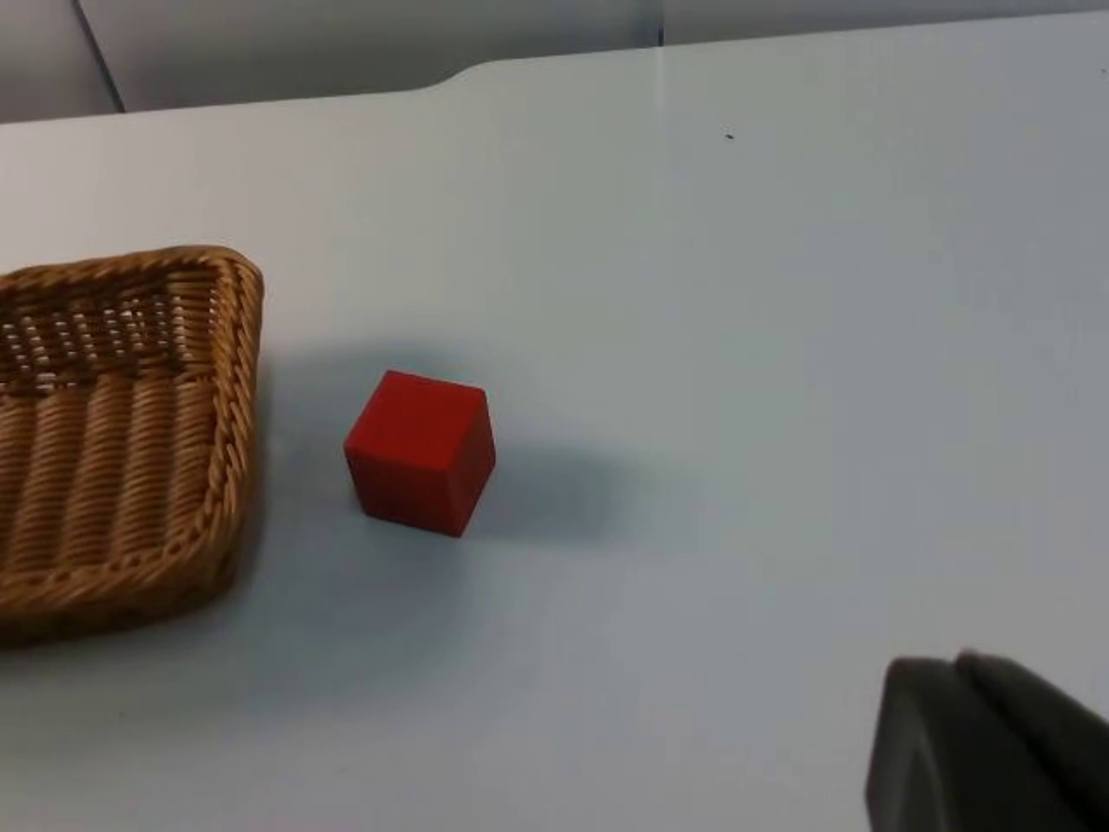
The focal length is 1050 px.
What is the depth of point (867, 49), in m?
0.736
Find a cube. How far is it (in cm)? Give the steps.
Pixel: (420, 451)
Endpoints: (402, 524), (438, 380)
Span in the image = sqrt((438 - 402)^2 + (524 - 380)^2) = 148 px
Physical span ≈ 6.9 cm
Distance from the camera = focal length * physical span / span in the image = 1050 * 6.9 / 148 = 49.0 cm
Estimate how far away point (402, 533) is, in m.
0.491
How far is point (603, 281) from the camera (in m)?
0.598
